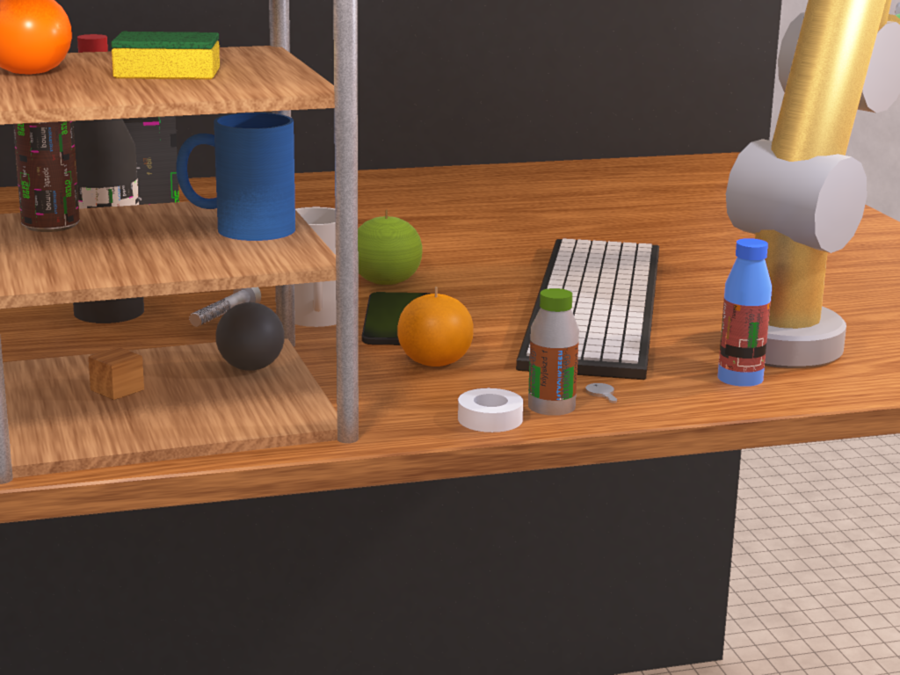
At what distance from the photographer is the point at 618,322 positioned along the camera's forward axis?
1646 millimetres

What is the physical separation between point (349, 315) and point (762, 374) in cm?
44.5

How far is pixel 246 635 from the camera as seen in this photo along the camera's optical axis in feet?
8.332

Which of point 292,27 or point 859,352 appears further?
point 292,27

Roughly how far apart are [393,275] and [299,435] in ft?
1.441

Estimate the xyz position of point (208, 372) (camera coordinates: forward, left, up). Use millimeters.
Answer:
(1505, 235, -34)

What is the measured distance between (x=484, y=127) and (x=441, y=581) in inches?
30.59

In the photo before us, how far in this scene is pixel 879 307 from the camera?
1.760 meters

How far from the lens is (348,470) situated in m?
1.351

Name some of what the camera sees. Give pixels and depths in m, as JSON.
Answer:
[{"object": "bottle", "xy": [554, 355], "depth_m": 1.425}, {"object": "can", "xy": [47, 175], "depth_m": 1.395}]

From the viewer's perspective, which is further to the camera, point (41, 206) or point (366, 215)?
point (366, 215)

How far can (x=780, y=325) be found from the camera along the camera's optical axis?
1582 millimetres

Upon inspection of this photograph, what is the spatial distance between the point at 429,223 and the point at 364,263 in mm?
299

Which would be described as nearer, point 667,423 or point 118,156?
point 667,423

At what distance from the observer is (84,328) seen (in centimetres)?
164.8

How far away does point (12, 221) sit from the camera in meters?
1.447

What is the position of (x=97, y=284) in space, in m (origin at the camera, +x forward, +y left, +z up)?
(1.277, 0.292, 0.044)

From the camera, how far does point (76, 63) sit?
4.563 ft
